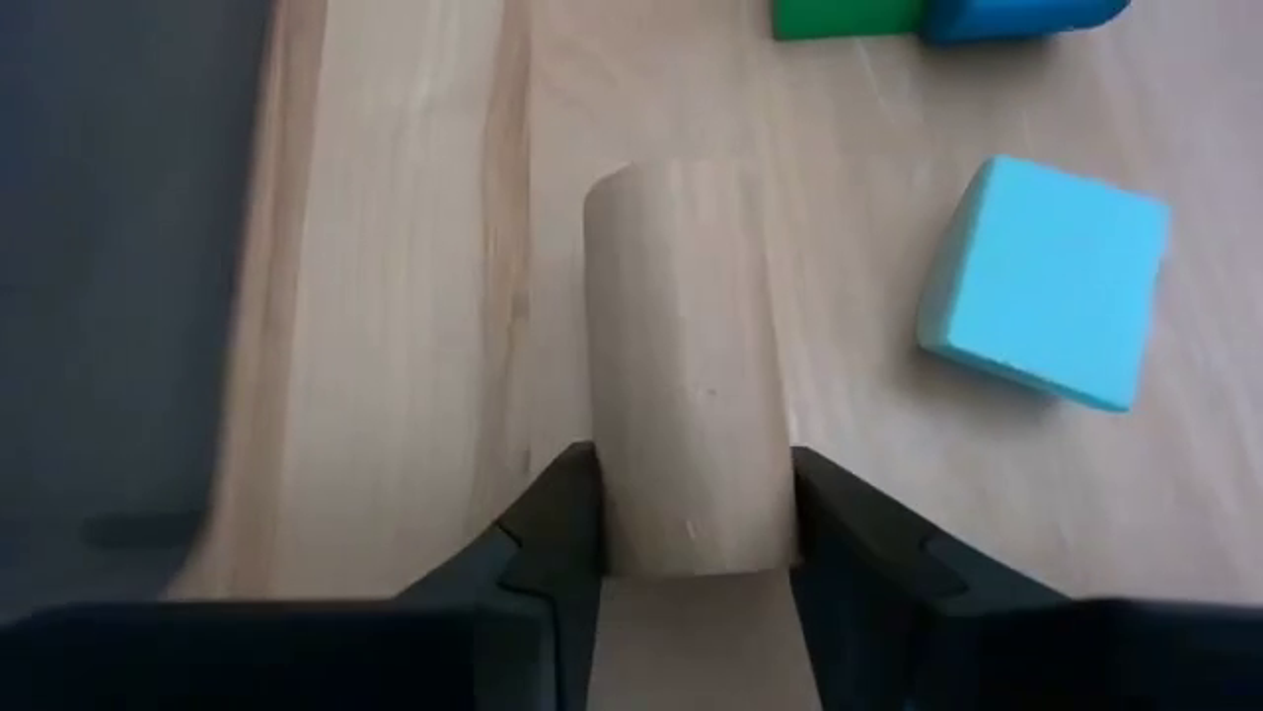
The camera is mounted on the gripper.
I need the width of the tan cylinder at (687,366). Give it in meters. It's about 0.029 m across.
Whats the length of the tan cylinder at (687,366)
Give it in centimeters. I'd guess 6.2 cm.
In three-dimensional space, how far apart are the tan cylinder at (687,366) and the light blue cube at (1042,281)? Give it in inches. My estimate is 2.3 in.
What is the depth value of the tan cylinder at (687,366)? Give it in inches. It's roughly 3.6 in from the lens.
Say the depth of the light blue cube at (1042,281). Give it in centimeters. It's about 9.9 cm away.
